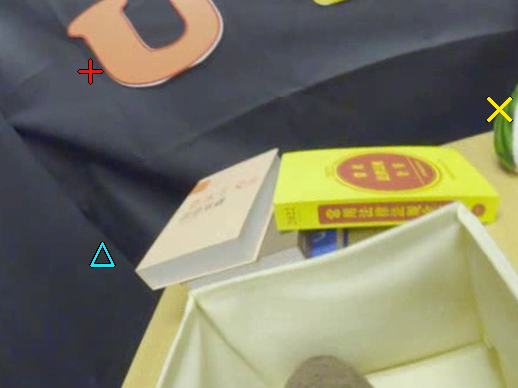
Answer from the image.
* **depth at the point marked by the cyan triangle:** 87.4 centimeters.
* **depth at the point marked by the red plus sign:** 76.6 centimeters.
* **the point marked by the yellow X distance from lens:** 67.6 centimeters.
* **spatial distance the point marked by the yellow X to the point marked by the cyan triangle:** 99.9 centimeters.
